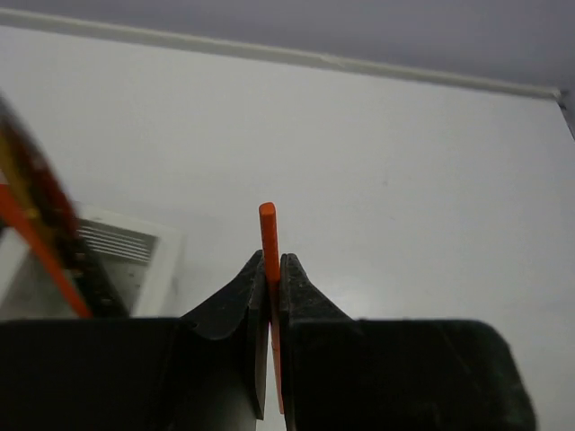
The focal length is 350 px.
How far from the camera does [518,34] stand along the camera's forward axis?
0.571m

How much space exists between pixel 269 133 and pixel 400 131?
208mm

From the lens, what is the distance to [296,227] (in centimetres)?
42.4

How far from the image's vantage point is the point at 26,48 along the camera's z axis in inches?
15.92

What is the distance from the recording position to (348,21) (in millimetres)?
507

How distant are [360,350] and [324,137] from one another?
474mm

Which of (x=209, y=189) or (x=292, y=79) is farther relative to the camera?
(x=292, y=79)

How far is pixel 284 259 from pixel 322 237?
0.985 ft

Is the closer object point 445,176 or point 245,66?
point 245,66

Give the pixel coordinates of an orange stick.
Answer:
(268, 232)

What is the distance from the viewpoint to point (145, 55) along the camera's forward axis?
450 millimetres

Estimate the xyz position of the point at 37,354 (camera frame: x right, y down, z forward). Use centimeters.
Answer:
(-2.3, 1.2, 3.2)

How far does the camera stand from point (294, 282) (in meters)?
0.106

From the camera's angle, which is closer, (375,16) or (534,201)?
(375,16)

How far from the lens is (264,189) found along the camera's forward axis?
0.429 m

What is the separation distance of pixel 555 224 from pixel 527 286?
0.142 metres

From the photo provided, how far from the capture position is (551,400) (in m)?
0.443

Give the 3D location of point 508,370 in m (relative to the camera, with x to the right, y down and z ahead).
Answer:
(0.020, 0.013, 0.031)
